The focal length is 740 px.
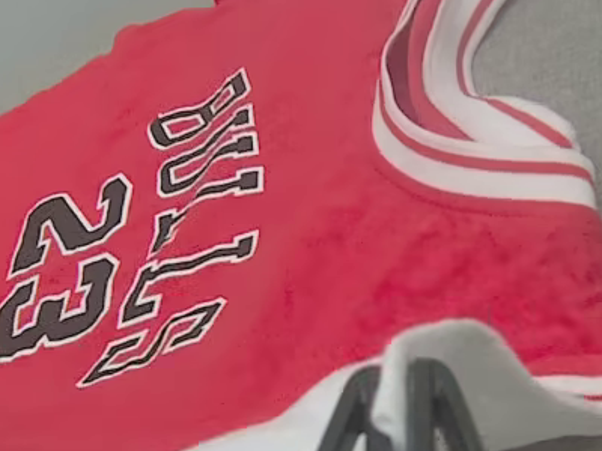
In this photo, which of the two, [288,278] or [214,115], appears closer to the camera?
[288,278]

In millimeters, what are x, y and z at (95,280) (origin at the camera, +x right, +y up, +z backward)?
(-86, -24, -328)

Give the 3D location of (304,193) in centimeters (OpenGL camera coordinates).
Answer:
(0.2, 1.1, -27.4)

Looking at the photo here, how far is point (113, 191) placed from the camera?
1.165 feet

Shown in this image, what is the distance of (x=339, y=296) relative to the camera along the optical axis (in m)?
0.233

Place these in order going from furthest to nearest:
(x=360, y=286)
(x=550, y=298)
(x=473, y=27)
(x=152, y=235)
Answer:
(x=152, y=235) → (x=473, y=27) → (x=360, y=286) → (x=550, y=298)

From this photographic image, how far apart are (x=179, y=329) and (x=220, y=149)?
0.086 meters

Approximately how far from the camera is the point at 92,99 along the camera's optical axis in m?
0.427

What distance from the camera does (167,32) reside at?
417 mm

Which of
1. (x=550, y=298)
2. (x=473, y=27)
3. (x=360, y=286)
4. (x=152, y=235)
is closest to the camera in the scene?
(x=550, y=298)

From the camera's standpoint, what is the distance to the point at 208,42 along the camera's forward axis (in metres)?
0.382

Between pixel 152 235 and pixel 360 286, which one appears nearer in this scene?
pixel 360 286

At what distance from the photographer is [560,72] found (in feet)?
0.799

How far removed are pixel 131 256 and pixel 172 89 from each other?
100mm

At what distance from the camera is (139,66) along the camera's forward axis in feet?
1.361

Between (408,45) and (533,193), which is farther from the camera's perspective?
(408,45)

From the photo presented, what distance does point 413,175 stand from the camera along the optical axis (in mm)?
236

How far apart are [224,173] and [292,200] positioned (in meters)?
0.047

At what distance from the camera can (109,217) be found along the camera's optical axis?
34.6 centimetres

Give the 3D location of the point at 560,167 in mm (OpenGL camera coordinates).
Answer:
(74, 16, -206)

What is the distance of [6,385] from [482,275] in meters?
0.211

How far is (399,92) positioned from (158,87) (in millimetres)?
171

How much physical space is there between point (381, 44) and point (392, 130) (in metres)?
0.062
